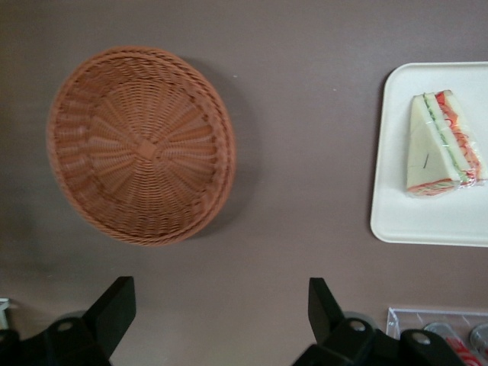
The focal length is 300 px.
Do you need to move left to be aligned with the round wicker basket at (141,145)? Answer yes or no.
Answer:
yes
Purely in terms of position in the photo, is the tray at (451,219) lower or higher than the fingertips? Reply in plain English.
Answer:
The tray at (451,219) is higher in the photo.
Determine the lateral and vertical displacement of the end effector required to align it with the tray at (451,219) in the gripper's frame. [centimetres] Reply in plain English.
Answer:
The sideways and vertical offset from the gripper's axis to the tray at (451,219) is 33.0 cm to the right and 4.5 cm down.
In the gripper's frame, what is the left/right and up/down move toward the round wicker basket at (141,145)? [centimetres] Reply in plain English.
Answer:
Aligning the claw with the round wicker basket at (141,145) in the gripper frame takes 15.4 cm to the left and 6.6 cm up.
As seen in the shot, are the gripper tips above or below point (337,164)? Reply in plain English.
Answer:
The gripper tips appear below point (337,164) in the shot.
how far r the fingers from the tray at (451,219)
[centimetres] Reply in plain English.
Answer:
The distance from the fingertips to the tray at (451,219) is 43.6 cm.
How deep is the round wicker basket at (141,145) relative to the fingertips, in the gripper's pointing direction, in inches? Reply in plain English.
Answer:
Along the gripper's pointing direction, the round wicker basket at (141,145) lies ahead of the fingertips by 12.9 in.
